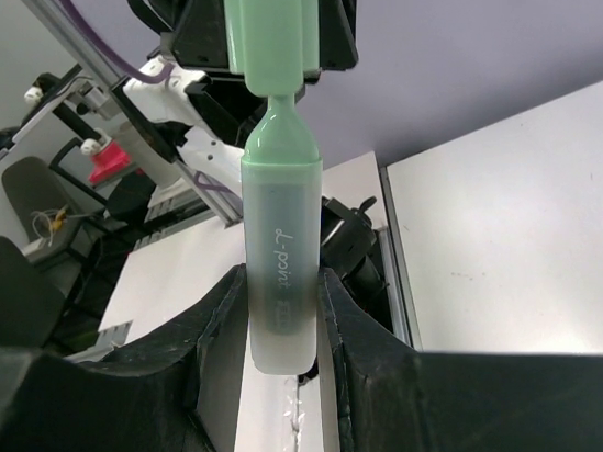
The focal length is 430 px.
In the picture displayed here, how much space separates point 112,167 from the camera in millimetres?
1334

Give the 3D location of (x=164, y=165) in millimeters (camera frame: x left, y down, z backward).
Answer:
(344, -153, -1076)

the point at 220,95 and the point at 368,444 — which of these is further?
the point at 220,95

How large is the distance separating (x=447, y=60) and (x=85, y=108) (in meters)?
0.70

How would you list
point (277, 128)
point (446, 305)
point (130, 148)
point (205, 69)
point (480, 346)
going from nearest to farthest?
point (277, 128) → point (205, 69) → point (480, 346) → point (446, 305) → point (130, 148)

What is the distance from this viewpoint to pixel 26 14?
1.82 meters

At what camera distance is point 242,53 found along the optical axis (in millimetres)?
113

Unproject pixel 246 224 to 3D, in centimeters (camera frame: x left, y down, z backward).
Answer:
(1.7, -0.1, -13.5)

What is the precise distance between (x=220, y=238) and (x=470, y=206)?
46.3cm

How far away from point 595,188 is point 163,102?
19.87 inches

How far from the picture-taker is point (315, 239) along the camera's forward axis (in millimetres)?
135

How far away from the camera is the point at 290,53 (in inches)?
4.25

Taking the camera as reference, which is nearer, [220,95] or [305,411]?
[220,95]

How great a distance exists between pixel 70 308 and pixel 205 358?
2627 mm

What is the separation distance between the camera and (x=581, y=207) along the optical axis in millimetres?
505

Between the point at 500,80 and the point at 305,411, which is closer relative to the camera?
the point at 305,411

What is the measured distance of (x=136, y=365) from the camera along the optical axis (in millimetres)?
66

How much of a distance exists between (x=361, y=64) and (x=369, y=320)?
634mm

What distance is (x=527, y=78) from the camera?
66.8 centimetres

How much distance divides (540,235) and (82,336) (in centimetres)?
238.8

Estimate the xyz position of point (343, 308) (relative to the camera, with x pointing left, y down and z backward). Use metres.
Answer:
(-0.010, 0.020, -0.104)

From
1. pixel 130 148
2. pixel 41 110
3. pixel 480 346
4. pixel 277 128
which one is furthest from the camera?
pixel 130 148

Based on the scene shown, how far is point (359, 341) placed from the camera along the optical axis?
0.08 metres
